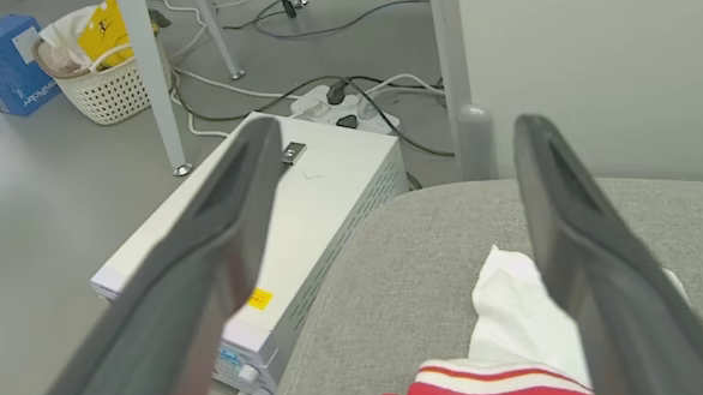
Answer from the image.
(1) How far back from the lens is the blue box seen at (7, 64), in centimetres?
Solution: Looks like 133.7 centimetres.
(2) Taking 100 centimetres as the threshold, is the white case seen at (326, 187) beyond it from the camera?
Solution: no
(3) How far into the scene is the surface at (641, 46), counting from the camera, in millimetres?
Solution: The surface at (641, 46) sits about 542 millimetres away.
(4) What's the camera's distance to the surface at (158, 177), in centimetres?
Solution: Maybe 113.6 centimetres.
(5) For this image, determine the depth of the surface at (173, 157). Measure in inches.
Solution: It's 43.0 inches away.
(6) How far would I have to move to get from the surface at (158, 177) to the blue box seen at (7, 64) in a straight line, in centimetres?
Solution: Around 54.3 centimetres.
